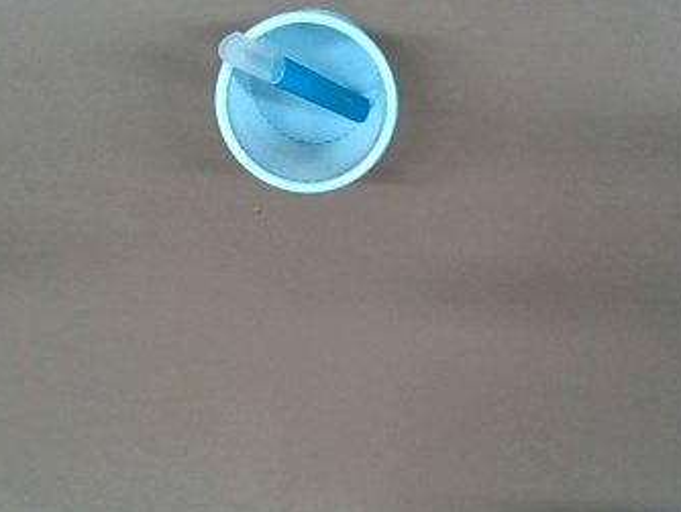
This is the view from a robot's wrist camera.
the marker @ (315, 84) to the cup @ (306, 164) straight line:
0.049 meters
point (329, 211) to point (247, 129) straight line:
0.098 meters
point (400, 468) to point (359, 188) straight line:
0.217 meters
point (490, 107) to point (516, 117) straight line:
0.018 meters
distance camera to the marker @ (315, 84):
0.421 meters
